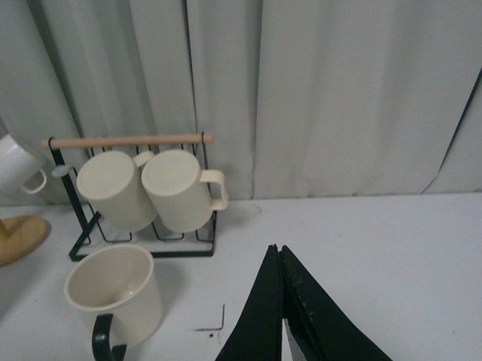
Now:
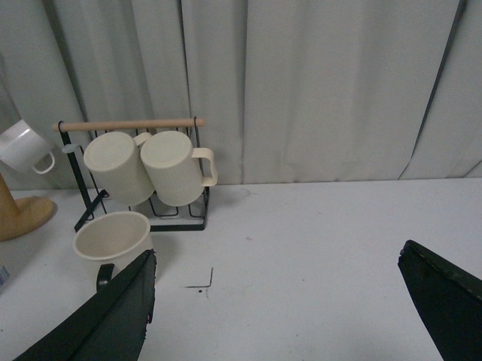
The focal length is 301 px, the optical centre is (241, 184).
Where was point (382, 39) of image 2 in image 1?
[415, 42]
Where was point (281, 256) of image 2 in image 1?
hidden
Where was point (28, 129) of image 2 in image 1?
[16, 146]
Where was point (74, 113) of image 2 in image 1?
[66, 125]
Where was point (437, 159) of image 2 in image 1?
[467, 172]
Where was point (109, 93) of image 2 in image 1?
[105, 104]
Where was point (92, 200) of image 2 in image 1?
[88, 220]
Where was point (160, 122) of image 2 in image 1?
[163, 139]
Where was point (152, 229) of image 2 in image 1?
[155, 259]
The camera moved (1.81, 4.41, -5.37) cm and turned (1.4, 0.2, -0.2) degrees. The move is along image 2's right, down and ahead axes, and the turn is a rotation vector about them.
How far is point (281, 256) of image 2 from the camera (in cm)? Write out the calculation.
Match in image 1: hidden, so can't triangulate
Estimated depth ≈ 45.7 cm
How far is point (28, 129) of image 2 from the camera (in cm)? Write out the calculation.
Match in image 1: (16, 146)
Lens distortion: small
With the camera's turn undone = (16, 146) rotated by (-1.4, -0.2, 0.2) degrees = (15, 153)
Shift in y = 153 - 129 = 24 px
Pixels from centre = 153 - 184 = -31 px
Depth = (focal length · move down - pixels from centre · move ahead) / shift = (301 · 4.41 - (-31) · (-5.37)) / 24 = (1327.41 - 166.47) / 24 = 1160.94 / 24 = 48.4 cm
